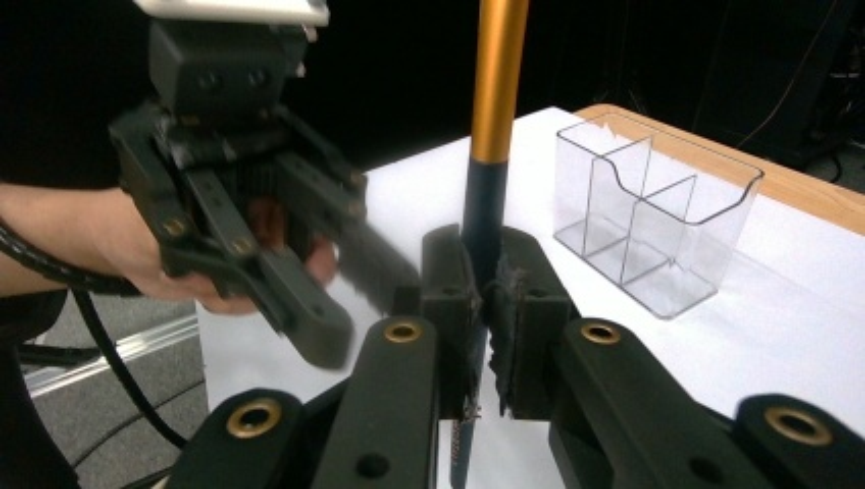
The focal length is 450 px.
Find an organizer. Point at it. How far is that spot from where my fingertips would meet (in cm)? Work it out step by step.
Where the fingertips would meet: pixel (467, 270), depth ≈ 11.2 cm
Organizer: pixel (672, 255), depth ≈ 28.1 cm
Ahead = object depth − fingertip depth = 28.1 − 11.2 = 16.9 cm
Right of the fingertips ≈ 14.4 cm
Down from the fingertips ≈ 0.1 cm
Distance = √(ahead² + right² + down²) = √(16.9² + 14.4² + 0.1²) = 22.2 cm
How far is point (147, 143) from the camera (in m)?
0.169
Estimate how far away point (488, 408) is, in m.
0.279
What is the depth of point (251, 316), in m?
0.374
